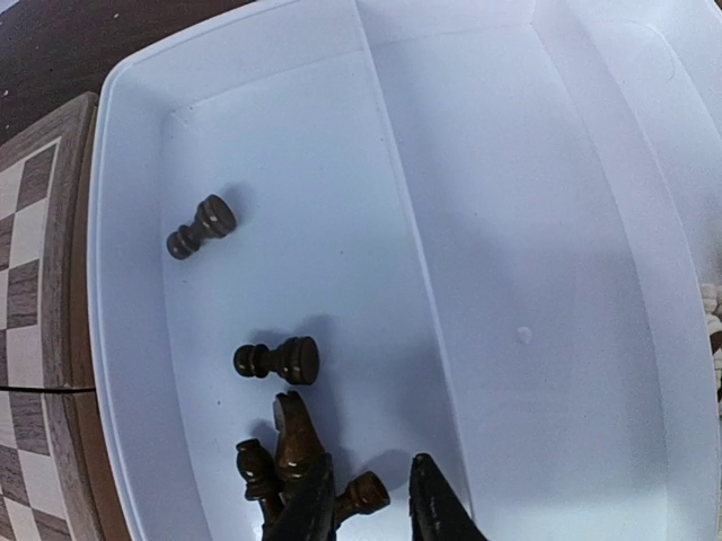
* **fingertip move to the white compartmented tray located at (455, 179):** Right 1.2 inches / up 2.5 inches / forward 2.8 inches.
* **required lateral move for the dark pawn located at (214, 222):** Left.
* **depth reading for the dark pawn located at (214, 222):** 5.0 inches.
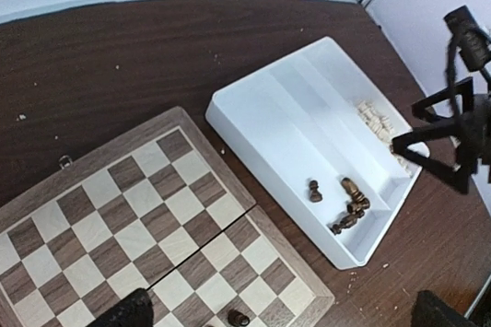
* **fingertip move to the dark pawn located at (239, 321):** Left 1.5 inches / down 6.2 inches / forward 4.0 inches.
* **depth reading for the white compartmented tray located at (286, 118):** 17.2 inches.
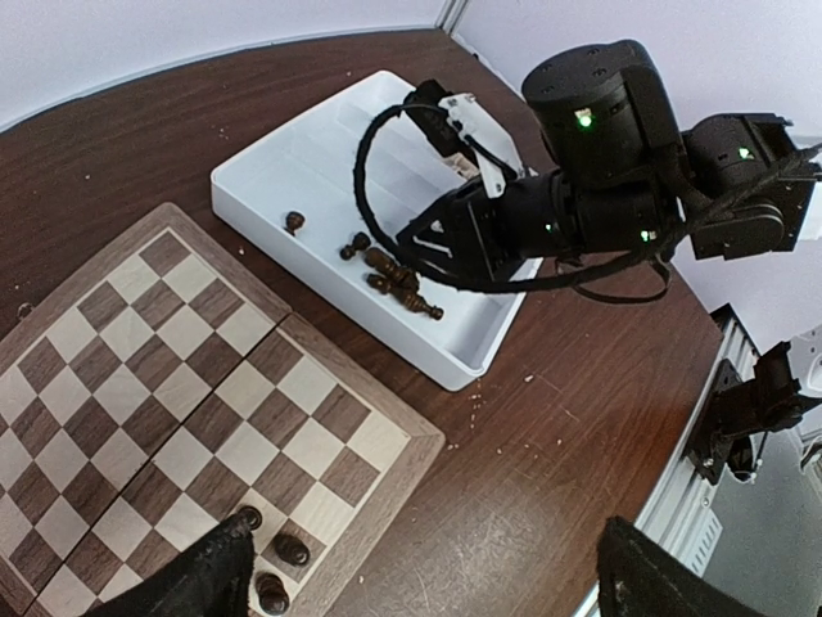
* **fingertip move to the white compartmented tray located at (298, 167):** Left 4.9 inches / up 2.4 inches / forward 13.8 inches.
* **depth reading for the board located at (170, 401):** 9.5 inches.
